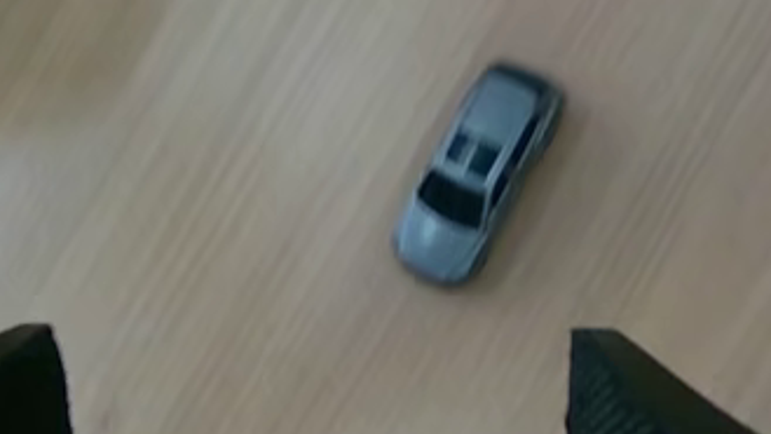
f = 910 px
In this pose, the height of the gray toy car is 21 mm.
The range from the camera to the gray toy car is 251 mm.
